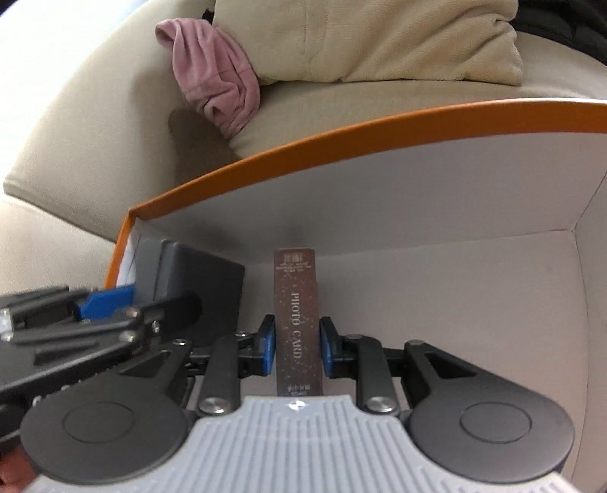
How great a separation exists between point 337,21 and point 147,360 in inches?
12.59

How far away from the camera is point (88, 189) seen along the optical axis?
275 mm

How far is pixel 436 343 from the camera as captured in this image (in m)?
0.154

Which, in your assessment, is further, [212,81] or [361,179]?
[212,81]

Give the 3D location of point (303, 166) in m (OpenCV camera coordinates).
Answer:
(0.000, -0.041, 0.118)

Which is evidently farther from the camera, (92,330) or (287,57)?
(287,57)

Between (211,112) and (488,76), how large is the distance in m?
0.316

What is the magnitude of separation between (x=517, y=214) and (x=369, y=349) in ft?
0.375

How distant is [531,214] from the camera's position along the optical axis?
11.9 centimetres

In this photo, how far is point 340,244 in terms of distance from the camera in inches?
7.17

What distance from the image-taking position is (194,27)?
260 millimetres

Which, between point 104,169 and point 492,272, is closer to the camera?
point 492,272

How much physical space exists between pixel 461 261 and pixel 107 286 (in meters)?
0.224

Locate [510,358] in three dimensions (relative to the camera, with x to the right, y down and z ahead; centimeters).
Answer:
(12.1, 5.7, 12.7)

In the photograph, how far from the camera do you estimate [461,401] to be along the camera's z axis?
5.5 cm

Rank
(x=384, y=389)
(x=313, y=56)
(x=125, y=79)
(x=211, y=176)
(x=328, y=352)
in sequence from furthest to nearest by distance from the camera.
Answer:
(x=125, y=79) > (x=313, y=56) > (x=211, y=176) > (x=328, y=352) > (x=384, y=389)

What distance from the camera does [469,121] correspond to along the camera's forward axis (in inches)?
3.20

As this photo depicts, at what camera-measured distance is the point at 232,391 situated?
6.3 cm

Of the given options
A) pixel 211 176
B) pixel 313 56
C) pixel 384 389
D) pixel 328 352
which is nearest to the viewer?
pixel 384 389

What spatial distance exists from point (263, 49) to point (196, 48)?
0.087 meters

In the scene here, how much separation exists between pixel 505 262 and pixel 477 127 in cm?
10.1

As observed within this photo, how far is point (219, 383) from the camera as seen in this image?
66 mm

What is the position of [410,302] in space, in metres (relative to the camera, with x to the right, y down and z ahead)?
(0.068, 0.026, 0.170)
